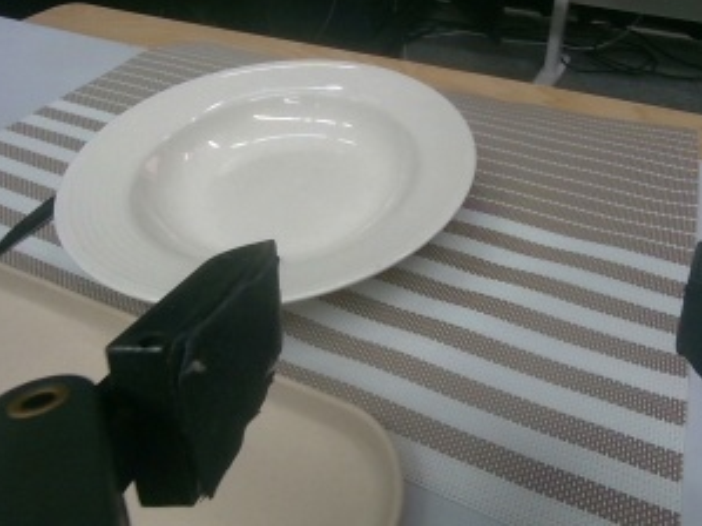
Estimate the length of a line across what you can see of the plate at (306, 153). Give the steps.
Physical span: about 20.4 cm
Edge pixels: (64, 181), (470, 181)
Span in pixels = 470 - 64 = 406 px
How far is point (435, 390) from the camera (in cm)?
21.0
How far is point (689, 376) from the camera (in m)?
0.214
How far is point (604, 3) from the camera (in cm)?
151.9
